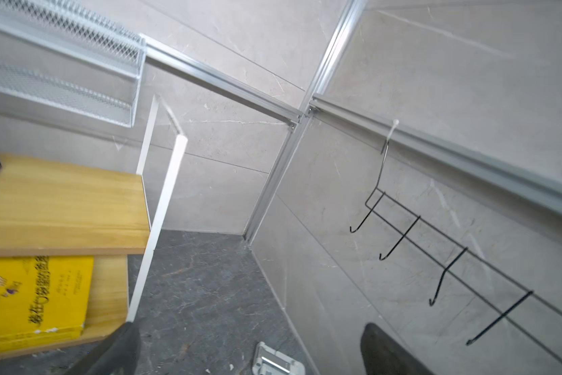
the yellow book forward separation from fingertips along the tool axis: 0.17 metres
TCP lateral offset to the yellow book: left by 0.33 metres
